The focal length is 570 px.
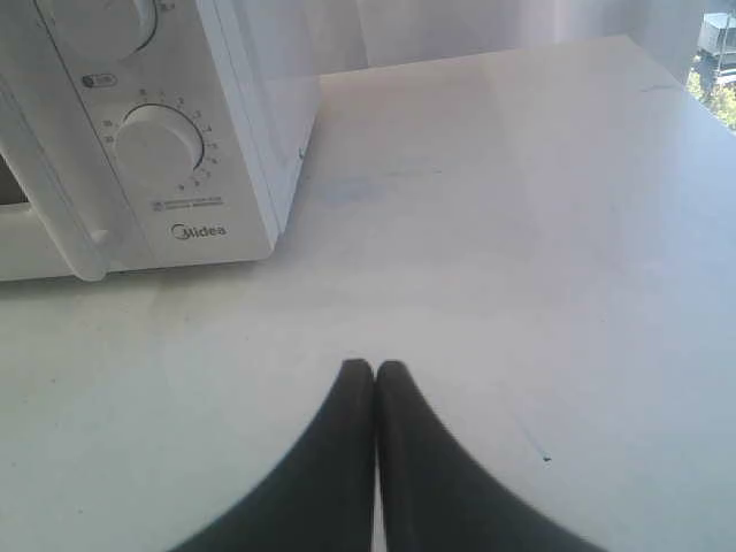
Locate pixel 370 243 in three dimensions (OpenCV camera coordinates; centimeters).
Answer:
(0.3, -0.6, 44.3)

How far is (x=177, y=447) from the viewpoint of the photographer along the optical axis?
0.31 meters

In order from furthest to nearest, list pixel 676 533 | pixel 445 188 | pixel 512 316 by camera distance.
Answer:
pixel 445 188
pixel 512 316
pixel 676 533

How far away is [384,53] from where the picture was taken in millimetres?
790

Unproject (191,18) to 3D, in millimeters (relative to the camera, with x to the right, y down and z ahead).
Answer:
(-91, -120, 296)

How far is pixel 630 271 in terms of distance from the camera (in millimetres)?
379

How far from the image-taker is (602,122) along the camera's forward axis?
55.4cm

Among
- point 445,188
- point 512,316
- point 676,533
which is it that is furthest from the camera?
point 445,188

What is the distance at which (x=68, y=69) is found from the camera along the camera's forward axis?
12.08 inches

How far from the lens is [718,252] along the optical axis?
38.4 centimetres

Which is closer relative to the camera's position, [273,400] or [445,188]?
[273,400]

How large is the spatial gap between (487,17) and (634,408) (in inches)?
24.23

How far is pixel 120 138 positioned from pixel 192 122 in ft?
0.13

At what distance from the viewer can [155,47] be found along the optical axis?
30.3cm

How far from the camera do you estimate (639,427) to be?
28.6 cm

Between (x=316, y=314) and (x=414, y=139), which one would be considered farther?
(x=414, y=139)

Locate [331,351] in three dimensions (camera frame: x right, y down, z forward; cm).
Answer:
(-2.2, 6.3, 35.4)

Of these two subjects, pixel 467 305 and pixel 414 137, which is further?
pixel 414 137

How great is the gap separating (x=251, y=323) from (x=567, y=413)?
0.676ft

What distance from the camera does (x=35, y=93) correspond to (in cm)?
31.0

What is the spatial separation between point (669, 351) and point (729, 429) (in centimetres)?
5.3

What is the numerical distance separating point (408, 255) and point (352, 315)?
0.07 metres

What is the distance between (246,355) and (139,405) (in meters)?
0.07
